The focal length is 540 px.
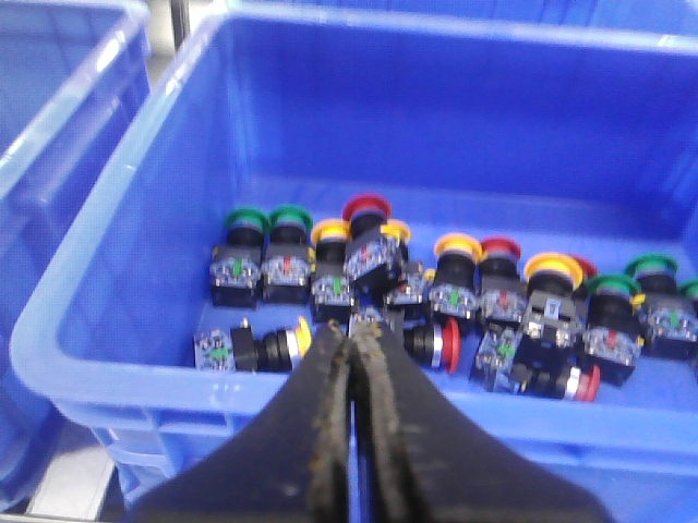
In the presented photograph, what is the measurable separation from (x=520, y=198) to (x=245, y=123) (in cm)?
25.7

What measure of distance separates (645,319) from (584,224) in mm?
116

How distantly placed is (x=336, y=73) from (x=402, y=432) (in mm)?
381

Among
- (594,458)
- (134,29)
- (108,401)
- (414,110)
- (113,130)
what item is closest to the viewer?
(108,401)

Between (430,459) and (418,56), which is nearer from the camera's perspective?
(430,459)

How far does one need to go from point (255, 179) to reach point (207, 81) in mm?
139

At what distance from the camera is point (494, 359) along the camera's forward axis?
361 mm

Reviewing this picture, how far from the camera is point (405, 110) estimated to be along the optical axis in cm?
43.9

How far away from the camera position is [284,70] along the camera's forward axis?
1.372 feet

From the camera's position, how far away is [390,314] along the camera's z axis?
383 millimetres

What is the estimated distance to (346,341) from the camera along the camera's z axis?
0.110 m

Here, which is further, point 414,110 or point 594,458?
point 414,110

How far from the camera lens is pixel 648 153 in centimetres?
46.0

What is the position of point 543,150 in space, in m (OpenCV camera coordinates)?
(0.166, -0.076, 0.462)

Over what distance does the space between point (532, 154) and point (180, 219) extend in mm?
300

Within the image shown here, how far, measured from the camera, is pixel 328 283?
0.390 meters

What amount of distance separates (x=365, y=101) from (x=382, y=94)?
0.015 metres

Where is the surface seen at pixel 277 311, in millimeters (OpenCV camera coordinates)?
(-53, 53, 399)

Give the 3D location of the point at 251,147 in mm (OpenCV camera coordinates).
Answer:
(-86, -80, 469)

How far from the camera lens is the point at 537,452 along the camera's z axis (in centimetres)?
21.0

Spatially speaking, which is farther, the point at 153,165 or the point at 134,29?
the point at 134,29

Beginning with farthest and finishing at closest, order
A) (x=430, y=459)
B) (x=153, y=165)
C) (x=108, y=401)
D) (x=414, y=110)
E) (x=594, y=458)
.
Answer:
(x=414, y=110) > (x=153, y=165) > (x=594, y=458) > (x=108, y=401) > (x=430, y=459)

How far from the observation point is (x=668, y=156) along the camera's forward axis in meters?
0.462
